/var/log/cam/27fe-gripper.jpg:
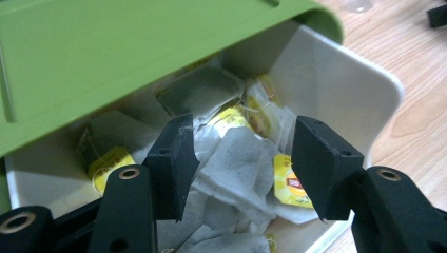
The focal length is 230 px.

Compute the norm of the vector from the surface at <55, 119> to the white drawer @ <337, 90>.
approximately 119mm
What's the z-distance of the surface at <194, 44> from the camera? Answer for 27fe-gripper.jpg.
approximately 88mm
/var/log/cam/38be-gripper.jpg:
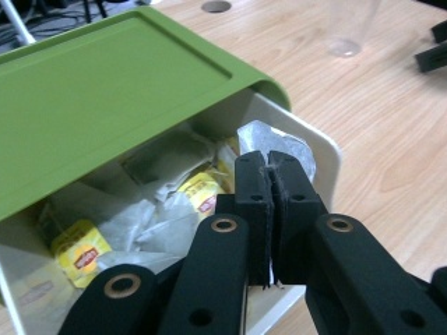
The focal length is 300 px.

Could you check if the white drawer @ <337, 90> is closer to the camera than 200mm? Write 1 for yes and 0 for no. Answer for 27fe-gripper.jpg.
1
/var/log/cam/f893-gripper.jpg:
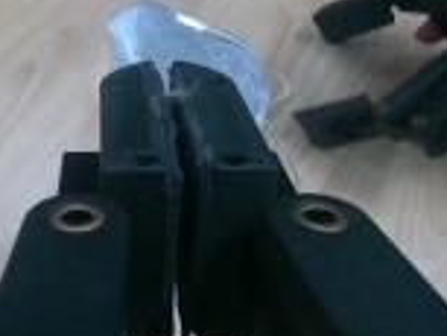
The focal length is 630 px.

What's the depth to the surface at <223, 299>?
approximately 86mm
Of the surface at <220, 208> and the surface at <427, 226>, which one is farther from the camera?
the surface at <427, 226>
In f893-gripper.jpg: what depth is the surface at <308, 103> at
approximately 361mm
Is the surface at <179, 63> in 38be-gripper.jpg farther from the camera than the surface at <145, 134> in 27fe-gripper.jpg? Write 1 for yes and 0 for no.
1
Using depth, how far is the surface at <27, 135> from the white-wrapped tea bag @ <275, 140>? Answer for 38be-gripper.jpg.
approximately 113mm
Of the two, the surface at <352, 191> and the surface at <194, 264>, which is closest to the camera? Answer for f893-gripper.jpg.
the surface at <194, 264>
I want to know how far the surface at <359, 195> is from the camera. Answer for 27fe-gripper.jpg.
approximately 69mm
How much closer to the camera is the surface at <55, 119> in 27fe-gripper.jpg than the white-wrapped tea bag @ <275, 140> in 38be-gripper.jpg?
64mm
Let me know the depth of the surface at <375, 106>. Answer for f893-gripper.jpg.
approximately 308mm
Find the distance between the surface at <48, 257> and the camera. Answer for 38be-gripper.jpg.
approximately 161mm
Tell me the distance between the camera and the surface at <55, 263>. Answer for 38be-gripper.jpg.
approximately 167mm
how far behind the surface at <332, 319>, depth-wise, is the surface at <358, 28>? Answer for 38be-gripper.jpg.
approximately 292mm
